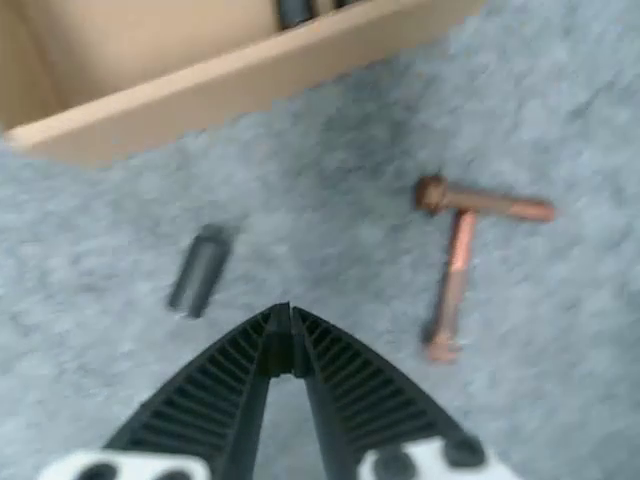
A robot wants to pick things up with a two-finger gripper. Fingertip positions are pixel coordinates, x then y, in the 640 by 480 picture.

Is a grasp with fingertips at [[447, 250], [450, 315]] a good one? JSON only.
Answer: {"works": false, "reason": "too_narrow"}

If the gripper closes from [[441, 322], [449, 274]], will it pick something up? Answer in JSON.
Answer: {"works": false, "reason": "too_narrow"}

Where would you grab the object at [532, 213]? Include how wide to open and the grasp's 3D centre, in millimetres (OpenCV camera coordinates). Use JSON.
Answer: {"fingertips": [[431, 244], [480, 249]], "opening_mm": 26, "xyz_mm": [70, 3, 230]}

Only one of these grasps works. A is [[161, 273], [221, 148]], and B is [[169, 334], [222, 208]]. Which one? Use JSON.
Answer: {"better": "B", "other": "slips"}

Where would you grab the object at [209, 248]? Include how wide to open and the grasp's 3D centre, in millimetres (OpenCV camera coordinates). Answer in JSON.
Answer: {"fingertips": [[159, 258], [241, 288]], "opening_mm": 40, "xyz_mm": [-56, 16, 213]}

